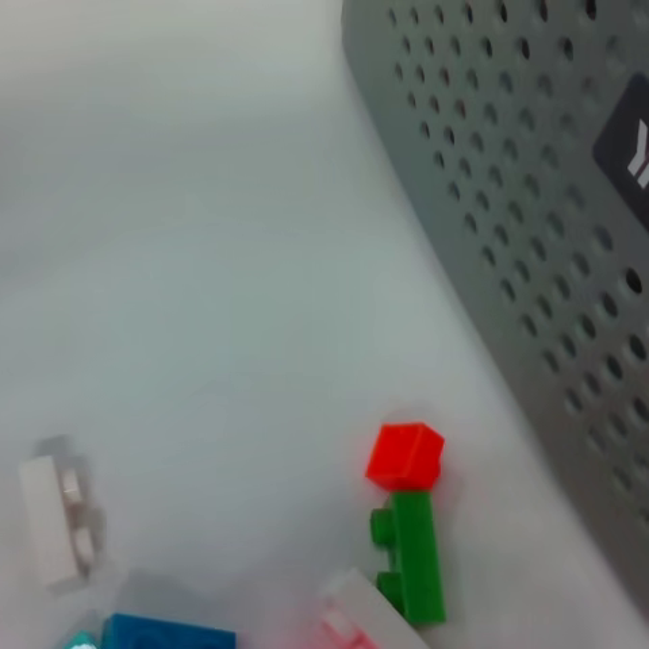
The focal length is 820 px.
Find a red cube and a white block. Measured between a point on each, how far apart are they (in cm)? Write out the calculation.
Red cube: pixel (407, 452), depth ≈ 21.4 cm
White block: pixel (41, 483), depth ≈ 21.4 cm
Offset in the image plane ≈ 9.6 cm
Depth offset = 21.4 - 21.4 = 0.0 cm
Total distance = √(offset in the image plane² + depth offset²) = √(9.6² + 0.0²) = 9.6 cm
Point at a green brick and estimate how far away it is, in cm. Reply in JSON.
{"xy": [403, 530], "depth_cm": 20.6}
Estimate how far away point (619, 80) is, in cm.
14.3
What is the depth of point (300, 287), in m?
0.25
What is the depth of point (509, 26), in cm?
16.9
